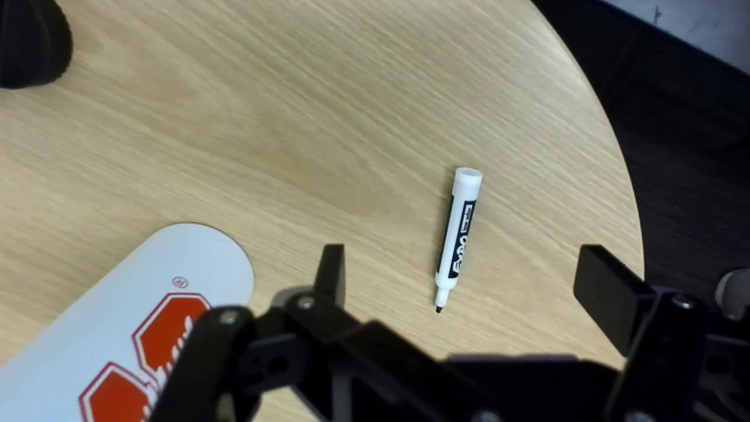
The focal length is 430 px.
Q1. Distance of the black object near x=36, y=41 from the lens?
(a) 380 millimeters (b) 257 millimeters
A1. (b)

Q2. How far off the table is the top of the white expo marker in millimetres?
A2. 19 millimeters

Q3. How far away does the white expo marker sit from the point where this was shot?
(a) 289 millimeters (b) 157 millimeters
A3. (a)

